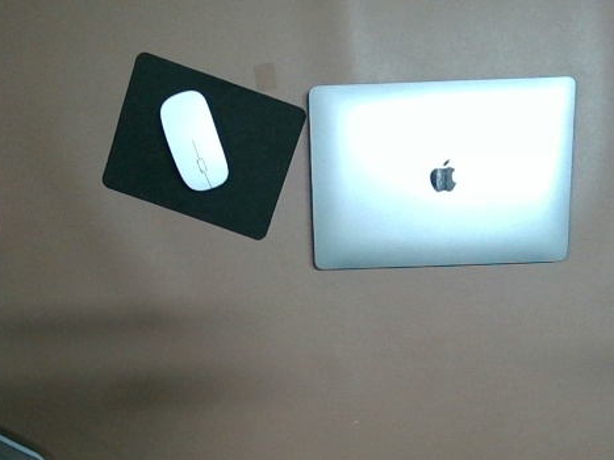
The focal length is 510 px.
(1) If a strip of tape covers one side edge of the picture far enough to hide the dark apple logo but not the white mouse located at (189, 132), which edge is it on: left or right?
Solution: right
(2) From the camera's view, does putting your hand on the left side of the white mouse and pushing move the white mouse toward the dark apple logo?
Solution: yes
